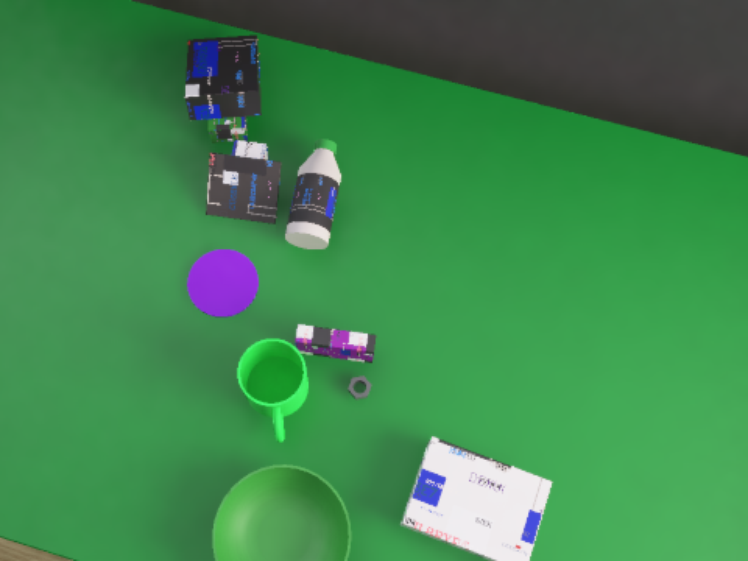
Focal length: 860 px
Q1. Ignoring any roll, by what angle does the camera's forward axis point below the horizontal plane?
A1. 72°

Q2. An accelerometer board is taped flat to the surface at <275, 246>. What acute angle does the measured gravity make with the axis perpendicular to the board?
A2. 0°

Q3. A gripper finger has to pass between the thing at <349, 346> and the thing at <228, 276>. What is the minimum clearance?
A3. 78 mm

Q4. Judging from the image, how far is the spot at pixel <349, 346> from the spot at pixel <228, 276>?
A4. 199 mm

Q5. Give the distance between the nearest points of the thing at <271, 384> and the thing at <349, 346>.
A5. 9 mm

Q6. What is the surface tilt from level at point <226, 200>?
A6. 38°

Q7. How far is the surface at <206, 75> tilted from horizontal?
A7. 21°

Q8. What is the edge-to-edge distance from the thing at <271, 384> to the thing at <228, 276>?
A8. 68 mm

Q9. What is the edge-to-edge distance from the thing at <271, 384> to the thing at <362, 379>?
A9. 50 mm

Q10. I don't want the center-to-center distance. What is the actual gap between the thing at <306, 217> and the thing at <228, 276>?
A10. 54 mm

